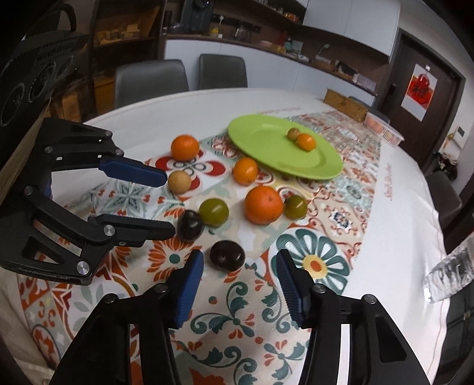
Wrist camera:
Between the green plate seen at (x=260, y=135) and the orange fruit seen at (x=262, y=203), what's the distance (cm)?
19.8 centimetres
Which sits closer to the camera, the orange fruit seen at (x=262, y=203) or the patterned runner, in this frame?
the patterned runner
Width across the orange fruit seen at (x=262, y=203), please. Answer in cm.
3.9 centimetres
